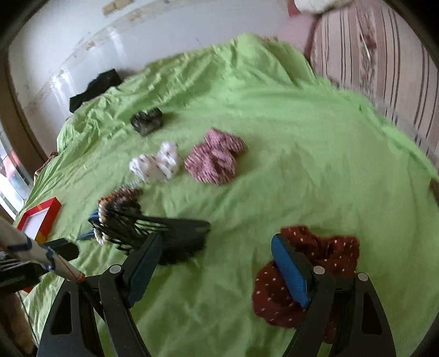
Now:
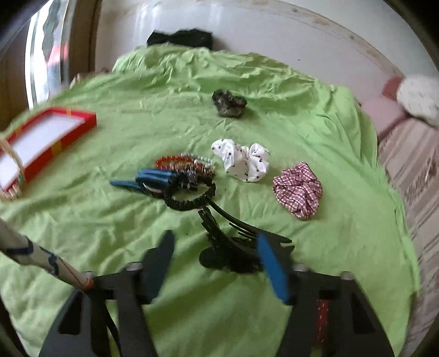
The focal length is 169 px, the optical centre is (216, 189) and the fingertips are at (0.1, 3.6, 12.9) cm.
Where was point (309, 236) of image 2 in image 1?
[237, 196]
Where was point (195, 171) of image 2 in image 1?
[124, 198]
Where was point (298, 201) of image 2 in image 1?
[207, 171]
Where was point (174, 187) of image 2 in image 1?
[110, 221]
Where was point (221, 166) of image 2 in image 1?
[143, 181]
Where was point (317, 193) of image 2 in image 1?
[235, 149]
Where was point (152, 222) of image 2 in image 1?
[108, 256]
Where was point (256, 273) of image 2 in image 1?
[189, 260]
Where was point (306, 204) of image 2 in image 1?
[216, 168]
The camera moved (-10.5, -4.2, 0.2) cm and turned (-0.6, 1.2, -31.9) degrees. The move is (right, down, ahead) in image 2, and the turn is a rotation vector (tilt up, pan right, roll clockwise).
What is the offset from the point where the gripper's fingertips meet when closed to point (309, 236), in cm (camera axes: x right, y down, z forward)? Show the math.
Same point in image 1: (237, 196)
Lens distortion: too large to triangulate
Depth ≈ 18.6 cm
Right of the camera ≈ 11.8 cm
Down from the camera ≈ 6.0 cm
From the fingertips = (right, down, depth) - fingertips = (11.8, 6.0, 18.6) - (0.1, 3.6, 12.9) = (11.7, 2.4, 5.7) cm
Between the fingers? no
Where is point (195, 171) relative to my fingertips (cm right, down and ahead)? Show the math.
Same point in image 1: (124, 198)
Lens distortion: too large to triangulate
Depth ≈ 21.1 cm
Right of the camera = (x - centre x) × depth / focal length = (195 - 216) × 21.1 / 169 = -2.6 cm
Down from the camera = (y - centre y) × depth / focal length = (171 - 189) × 21.1 / 169 = -2.2 cm
From the fingertips = (right, down, depth) - fingertips = (-2.6, -2.2, 21.1) - (0.1, 3.6, 12.9) = (-2.7, -5.8, 8.2) cm
Between the fingers? no
